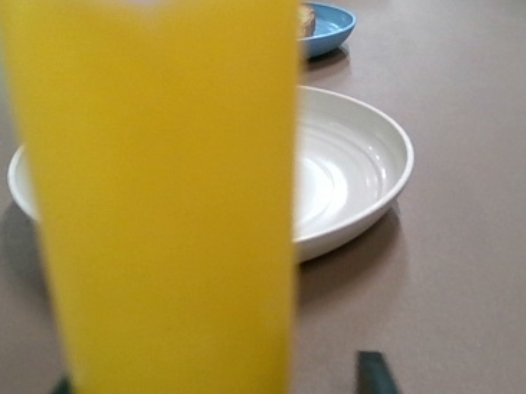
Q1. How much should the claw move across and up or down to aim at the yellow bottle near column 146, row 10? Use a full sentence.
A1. The horizontal and vertical correction to target the yellow bottle near column 146, row 10 is 4 millimeters to the left and 89 millimeters up.

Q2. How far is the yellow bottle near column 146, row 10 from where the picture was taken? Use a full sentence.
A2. Seen from the camera, the yellow bottle near column 146, row 10 lies at a depth of 61 millimeters.

